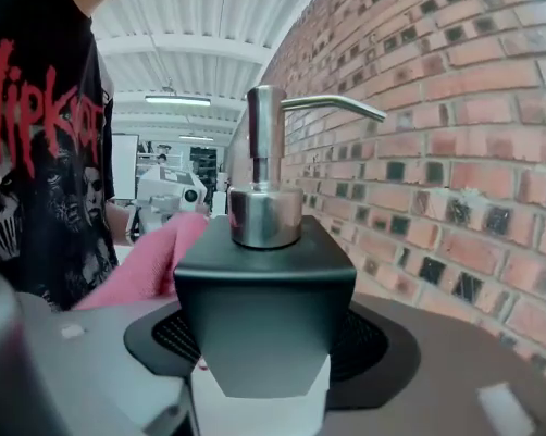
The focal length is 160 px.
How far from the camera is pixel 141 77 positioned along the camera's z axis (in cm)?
170.5

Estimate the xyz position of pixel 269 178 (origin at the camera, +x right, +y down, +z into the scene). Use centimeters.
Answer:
(-0.2, -1.8, 7.4)

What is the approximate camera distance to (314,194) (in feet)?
2.086

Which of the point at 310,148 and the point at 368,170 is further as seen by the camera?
the point at 310,148

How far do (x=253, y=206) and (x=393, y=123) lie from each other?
0.437 metres

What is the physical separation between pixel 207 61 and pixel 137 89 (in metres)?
1.736

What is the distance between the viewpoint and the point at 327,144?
1.798 feet

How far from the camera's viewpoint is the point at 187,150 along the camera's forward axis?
440.5 cm

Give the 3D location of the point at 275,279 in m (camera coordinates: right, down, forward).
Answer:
(0.001, 0.023, 0.060)

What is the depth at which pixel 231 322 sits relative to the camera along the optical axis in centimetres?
6.6

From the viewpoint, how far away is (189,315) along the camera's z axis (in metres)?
0.064

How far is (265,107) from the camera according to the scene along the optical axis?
63 millimetres

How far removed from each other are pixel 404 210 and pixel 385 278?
6.63 inches

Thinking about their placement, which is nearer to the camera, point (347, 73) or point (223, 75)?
point (347, 73)

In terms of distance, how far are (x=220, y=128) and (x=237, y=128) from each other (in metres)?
1.231

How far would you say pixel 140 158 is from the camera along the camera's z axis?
13.716ft

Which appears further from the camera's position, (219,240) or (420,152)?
(420,152)

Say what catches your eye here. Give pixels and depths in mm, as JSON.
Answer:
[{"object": "soap dispenser", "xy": [261, 306], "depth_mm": 63}]
